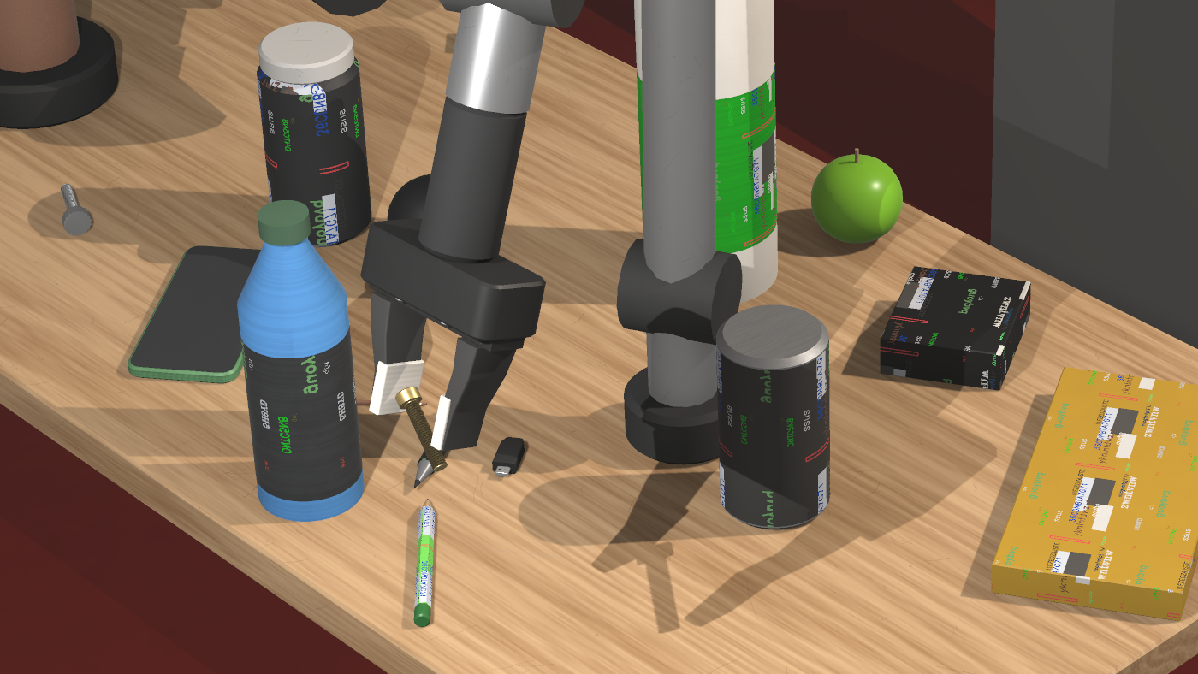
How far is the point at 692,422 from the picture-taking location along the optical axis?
2.25 m

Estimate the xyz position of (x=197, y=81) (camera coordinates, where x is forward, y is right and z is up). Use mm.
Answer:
(2693, -292, 185)

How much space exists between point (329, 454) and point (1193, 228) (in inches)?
72.87

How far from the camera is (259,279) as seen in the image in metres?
2.16

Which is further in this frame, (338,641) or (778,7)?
(778,7)

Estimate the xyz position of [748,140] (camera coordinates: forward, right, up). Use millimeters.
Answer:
(2354, 95, 125)

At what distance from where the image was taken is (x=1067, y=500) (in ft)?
7.17

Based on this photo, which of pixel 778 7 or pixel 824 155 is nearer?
pixel 824 155

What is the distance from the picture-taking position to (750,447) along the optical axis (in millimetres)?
2174

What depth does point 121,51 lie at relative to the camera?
2735mm

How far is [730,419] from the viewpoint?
85.61 inches

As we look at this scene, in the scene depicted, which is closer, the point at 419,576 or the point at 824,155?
the point at 419,576

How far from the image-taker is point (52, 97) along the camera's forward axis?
263.1 cm

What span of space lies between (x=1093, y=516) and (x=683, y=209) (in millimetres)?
300

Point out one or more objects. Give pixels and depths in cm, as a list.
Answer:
- bolt (74, 213): 251.0 cm
- jar (315, 127): 243.8 cm

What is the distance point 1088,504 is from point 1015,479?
7.1cm

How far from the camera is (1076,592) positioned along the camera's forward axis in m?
2.13

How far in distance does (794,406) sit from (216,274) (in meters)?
0.48
